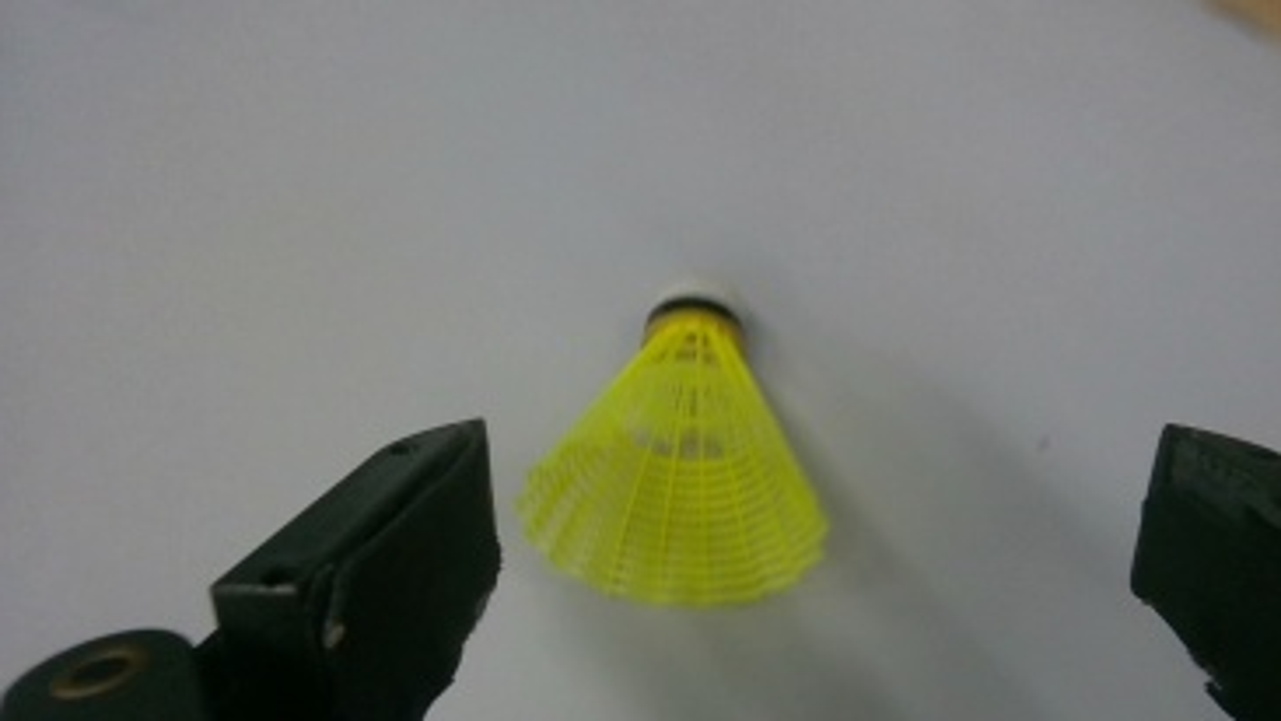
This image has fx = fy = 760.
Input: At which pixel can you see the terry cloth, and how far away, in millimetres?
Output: I don't see any terry cloth in this image.
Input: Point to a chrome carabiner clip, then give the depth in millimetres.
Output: The camera can't see the chrome carabiner clip from here.
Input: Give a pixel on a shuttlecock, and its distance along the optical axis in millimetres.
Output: (677, 467), 191 mm
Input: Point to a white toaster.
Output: I can't answer that: there isn't a white toaster in the photo.
